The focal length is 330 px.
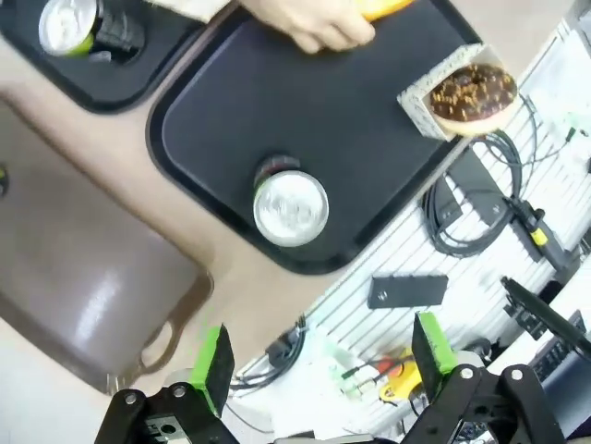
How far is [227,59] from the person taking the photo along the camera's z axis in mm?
291

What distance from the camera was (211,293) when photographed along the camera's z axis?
347 mm

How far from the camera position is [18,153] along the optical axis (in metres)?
0.286

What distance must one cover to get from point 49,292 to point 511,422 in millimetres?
478

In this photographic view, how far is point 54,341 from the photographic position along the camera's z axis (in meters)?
0.374

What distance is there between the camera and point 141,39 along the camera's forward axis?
0.263 metres

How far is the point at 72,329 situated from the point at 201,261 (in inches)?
8.93

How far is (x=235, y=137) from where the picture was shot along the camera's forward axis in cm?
31.9

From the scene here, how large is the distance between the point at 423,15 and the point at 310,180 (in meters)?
0.241

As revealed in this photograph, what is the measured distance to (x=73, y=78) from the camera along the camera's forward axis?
0.272 metres

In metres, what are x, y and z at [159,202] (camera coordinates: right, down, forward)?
(-0.143, -0.025, 0.334)

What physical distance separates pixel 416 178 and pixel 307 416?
408 millimetres

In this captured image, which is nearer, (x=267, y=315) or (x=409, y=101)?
(x=409, y=101)

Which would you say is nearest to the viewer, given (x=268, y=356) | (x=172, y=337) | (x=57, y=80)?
(x=57, y=80)

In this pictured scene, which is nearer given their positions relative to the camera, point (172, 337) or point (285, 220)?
point (285, 220)

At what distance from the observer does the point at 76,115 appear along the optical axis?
289 mm

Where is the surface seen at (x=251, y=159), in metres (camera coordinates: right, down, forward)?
(-0.043, -0.066, 0.329)

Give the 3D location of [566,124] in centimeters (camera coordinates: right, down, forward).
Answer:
(54.0, -20.2, 48.6)

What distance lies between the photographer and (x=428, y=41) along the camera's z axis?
300 millimetres

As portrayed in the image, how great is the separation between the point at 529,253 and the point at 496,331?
204 mm

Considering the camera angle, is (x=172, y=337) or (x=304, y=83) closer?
(x=304, y=83)

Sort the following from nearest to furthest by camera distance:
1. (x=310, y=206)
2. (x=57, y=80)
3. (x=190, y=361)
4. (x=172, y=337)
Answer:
(x=310, y=206)
(x=57, y=80)
(x=172, y=337)
(x=190, y=361)

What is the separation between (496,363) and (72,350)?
2.814 ft
